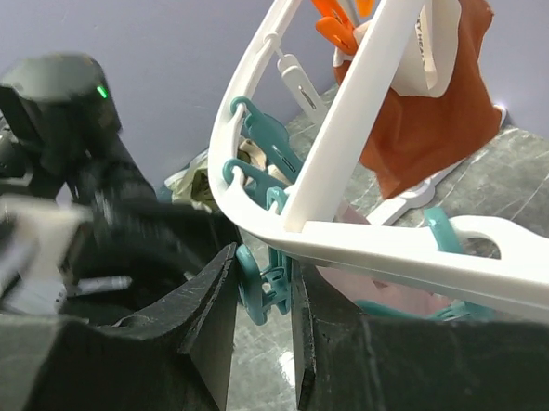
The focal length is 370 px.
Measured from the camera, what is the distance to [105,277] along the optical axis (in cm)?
25.0

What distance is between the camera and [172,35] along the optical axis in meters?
0.738

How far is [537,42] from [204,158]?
65.5 centimetres

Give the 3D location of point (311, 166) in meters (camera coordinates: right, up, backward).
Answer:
(0.012, 0.012, -0.114)

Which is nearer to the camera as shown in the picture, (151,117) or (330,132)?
(330,132)

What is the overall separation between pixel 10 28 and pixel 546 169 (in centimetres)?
88.7

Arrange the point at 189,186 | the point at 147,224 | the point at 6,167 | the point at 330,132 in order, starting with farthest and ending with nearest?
the point at 189,186, the point at 6,167, the point at 147,224, the point at 330,132

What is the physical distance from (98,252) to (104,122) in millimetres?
95

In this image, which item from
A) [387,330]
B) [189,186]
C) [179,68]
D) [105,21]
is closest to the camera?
[387,330]

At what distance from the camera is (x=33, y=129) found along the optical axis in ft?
0.802

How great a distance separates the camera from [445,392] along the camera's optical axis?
1.15 inches

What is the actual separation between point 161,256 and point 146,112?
642 mm

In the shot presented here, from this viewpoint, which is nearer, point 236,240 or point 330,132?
point 330,132

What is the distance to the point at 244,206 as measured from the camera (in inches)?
5.62

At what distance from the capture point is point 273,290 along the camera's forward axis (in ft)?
0.481

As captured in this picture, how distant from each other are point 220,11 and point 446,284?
31.37 inches

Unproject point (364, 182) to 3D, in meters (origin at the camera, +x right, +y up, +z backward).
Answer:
(0.163, 0.042, -0.660)

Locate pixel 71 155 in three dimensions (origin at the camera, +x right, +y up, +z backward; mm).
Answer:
(-145, 36, -260)

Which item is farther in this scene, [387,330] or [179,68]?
[179,68]

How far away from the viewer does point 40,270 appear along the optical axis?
0.219m

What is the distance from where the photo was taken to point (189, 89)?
80.2 cm

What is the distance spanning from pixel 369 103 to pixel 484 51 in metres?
0.536

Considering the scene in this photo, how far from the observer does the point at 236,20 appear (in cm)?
76.9
